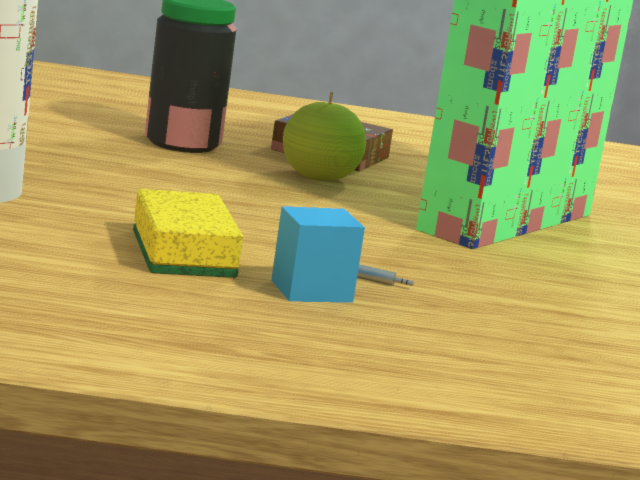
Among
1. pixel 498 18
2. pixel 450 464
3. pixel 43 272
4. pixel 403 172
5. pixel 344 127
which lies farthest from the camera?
pixel 403 172

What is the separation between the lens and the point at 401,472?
0.827m

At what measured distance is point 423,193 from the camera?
46.60 inches

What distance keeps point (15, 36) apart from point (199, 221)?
7.54 inches

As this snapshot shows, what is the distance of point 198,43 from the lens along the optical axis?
4.222 ft

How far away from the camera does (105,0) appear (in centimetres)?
440.8

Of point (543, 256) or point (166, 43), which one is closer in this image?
point (543, 256)

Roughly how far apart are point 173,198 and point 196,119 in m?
0.248

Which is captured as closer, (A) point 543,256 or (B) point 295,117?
(A) point 543,256

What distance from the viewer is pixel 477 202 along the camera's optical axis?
1.155 m

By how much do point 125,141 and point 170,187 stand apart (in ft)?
0.443

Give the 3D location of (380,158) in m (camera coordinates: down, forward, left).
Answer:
(-0.073, 1.384, -0.054)

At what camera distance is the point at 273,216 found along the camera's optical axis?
3.852 feet

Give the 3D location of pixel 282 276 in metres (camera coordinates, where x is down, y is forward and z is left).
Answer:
(0.024, 1.009, 0.025)

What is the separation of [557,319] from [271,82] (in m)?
3.393

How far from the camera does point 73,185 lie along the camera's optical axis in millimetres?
1178

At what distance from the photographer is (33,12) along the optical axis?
108.6 cm
